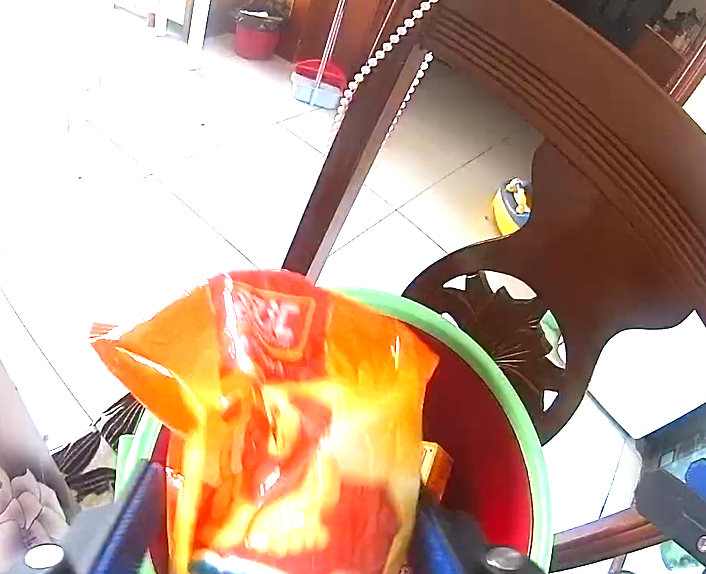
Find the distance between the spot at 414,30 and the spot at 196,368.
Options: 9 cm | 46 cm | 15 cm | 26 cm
26 cm
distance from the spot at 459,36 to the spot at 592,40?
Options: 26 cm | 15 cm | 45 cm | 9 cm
9 cm
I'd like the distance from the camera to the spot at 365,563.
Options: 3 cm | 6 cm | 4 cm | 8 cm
8 cm
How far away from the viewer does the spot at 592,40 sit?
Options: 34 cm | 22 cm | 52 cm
22 cm
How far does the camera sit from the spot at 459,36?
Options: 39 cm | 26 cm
26 cm
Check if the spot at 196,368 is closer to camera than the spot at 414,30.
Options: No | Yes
Yes
